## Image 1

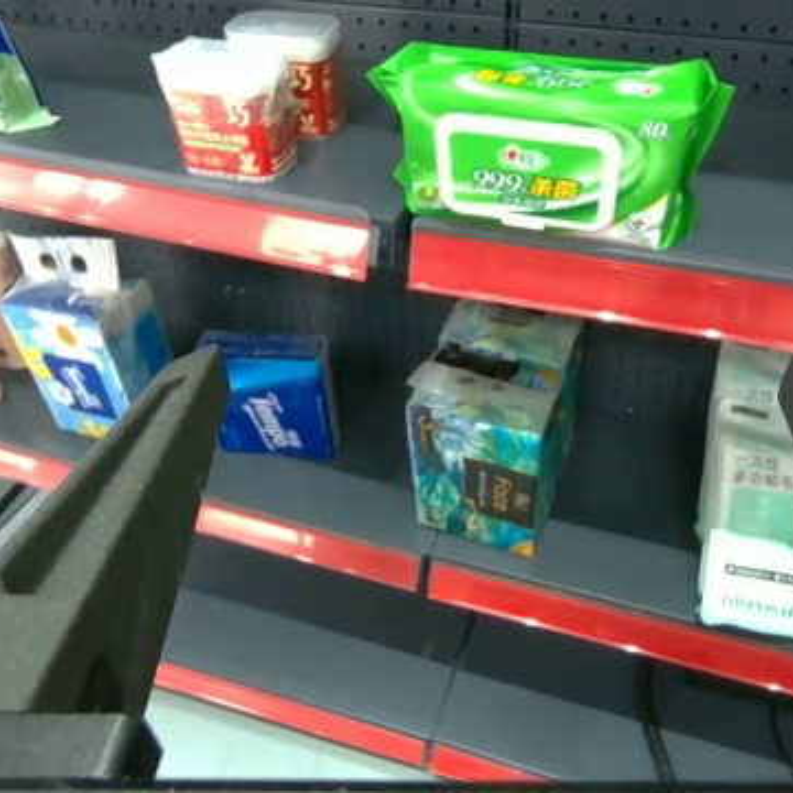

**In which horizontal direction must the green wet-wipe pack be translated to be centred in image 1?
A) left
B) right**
A)

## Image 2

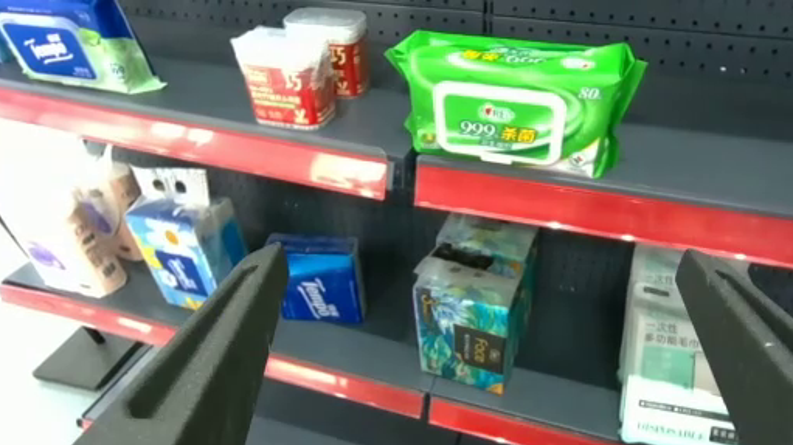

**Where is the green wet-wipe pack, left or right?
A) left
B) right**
B)

